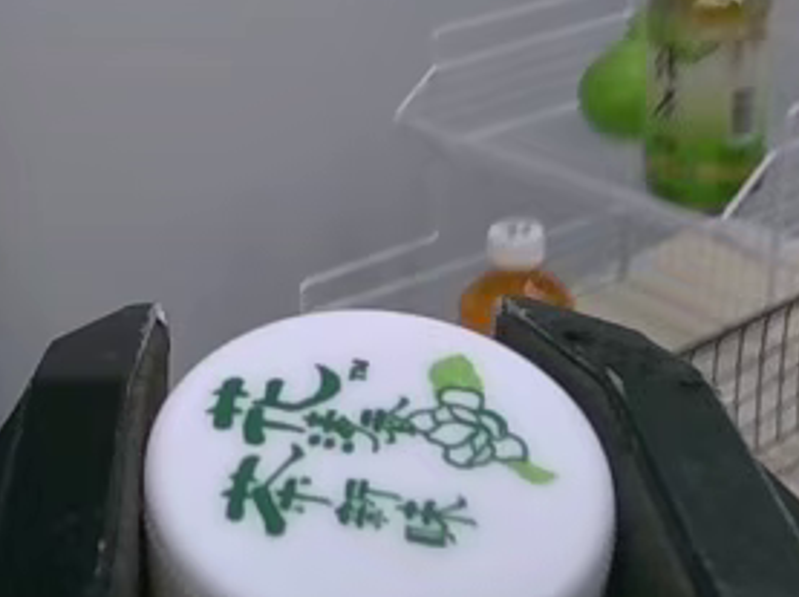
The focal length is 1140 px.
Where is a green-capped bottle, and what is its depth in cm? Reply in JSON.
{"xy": [708, 10], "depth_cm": 57.9}
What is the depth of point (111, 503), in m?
0.067
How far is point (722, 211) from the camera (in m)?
0.614
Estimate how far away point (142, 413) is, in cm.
8.1
